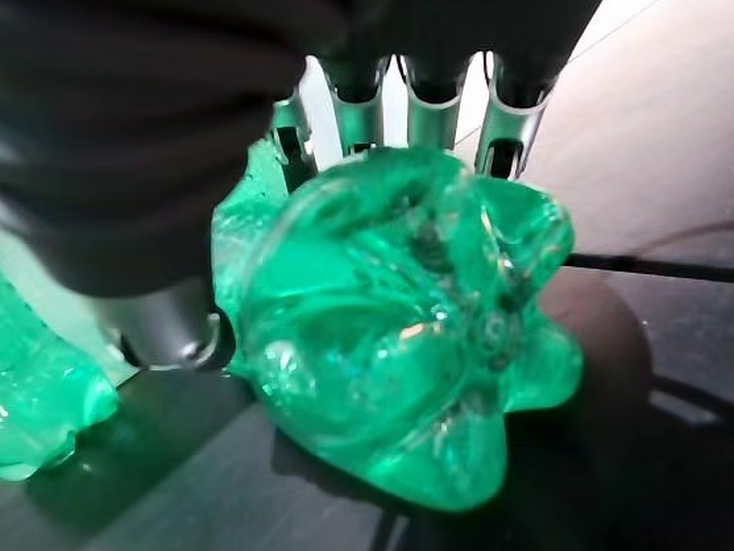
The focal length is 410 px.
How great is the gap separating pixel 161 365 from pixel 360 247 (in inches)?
1.86

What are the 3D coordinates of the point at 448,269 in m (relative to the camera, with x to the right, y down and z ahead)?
(0.016, -0.001, 0.083)

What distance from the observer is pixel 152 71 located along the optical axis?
4.6cm

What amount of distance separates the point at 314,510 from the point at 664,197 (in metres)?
0.16

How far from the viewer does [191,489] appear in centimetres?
15.1

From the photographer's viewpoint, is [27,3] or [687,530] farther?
[687,530]

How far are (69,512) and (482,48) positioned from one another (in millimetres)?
227

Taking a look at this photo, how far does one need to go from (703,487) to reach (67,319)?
0.397 ft

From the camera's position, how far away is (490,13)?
71 millimetres

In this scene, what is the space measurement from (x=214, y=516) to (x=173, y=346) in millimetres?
86

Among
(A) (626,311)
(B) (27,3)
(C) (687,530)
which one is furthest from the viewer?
(A) (626,311)

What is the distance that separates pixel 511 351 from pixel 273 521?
0.293 feet

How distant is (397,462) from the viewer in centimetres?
8.0

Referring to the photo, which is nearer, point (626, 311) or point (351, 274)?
point (351, 274)

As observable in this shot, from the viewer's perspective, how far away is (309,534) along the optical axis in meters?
0.11

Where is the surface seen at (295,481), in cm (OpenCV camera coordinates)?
(-2.2, 6.5, 12.9)

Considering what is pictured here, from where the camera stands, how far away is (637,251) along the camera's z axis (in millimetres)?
140

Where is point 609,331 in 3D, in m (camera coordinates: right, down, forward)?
(0.068, 0.016, 0.116)

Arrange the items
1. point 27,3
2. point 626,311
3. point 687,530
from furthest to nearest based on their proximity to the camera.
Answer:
point 626,311 → point 687,530 → point 27,3

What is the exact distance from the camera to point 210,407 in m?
0.18

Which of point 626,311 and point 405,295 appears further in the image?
point 626,311

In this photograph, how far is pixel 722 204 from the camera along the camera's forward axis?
138mm

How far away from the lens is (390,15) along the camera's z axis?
0.07 m
